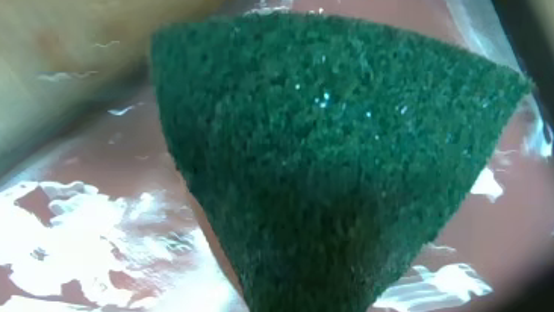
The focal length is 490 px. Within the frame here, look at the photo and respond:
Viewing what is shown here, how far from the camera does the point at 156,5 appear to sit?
0.183m

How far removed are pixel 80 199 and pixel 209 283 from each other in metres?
0.063

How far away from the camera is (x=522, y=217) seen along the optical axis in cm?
21.6

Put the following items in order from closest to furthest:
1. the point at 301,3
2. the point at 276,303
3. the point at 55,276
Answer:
1. the point at 276,303
2. the point at 301,3
3. the point at 55,276

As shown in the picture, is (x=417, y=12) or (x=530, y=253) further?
(x=530, y=253)

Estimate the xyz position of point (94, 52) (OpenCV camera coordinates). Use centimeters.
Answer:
(-6.8, -3.9, 18.6)

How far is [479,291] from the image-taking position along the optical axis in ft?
0.735

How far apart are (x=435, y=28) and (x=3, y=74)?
0.165 m

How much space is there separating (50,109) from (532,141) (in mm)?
196

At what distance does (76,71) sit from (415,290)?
0.170 m

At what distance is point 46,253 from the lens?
0.203 metres

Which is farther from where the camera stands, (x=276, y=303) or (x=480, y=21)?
(x=480, y=21)

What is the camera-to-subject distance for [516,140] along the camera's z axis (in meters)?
0.205

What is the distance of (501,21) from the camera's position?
0.194 metres

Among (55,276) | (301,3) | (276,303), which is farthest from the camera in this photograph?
(55,276)

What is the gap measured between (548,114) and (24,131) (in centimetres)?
21.2

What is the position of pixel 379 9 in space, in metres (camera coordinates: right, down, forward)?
(0.040, -0.056, 0.187)

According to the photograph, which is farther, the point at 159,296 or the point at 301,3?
the point at 159,296

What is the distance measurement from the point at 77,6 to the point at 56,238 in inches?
3.58

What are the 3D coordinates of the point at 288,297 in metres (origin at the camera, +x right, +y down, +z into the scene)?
(0.002, 0.018, 0.062)

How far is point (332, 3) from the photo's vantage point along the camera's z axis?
7.29 inches

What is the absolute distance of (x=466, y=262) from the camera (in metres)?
0.220

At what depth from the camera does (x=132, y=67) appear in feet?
0.618
